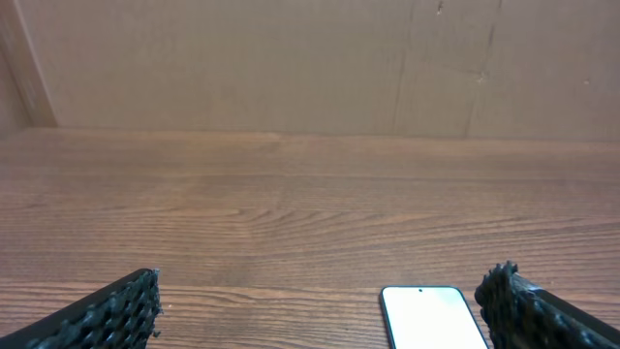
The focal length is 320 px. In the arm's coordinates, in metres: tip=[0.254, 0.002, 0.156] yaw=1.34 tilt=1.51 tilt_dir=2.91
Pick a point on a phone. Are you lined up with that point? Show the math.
Phone: at (427, 313)
Where the gripper would land if lowered straight down: below the image
Offset right in the image ≈ 0.109 m
Offset up in the image ≈ 0.111 m
Image right, in the arm's axes = (cos(yaw), sin(yaw)) = (cos(1.34), sin(1.34)) = (0.229, 0.973)
Image up, in the arm's axes = (-sin(yaw), cos(yaw)) = (-0.973, 0.229)
Move = offset right × image right + offset up × image up = 0.109 × (0.229, 0.973) + 0.111 × (-0.973, 0.229) = (-0.083, 0.131) m
New position = tip + move = (0.254, 0.002) + (-0.083, 0.131) = (0.171, 0.133) m
Distance to move = √((-0.083)² + 0.131²) = 0.155 m
Lined up (within 0.02 m)? 0.155 ≥ 0.02, so no
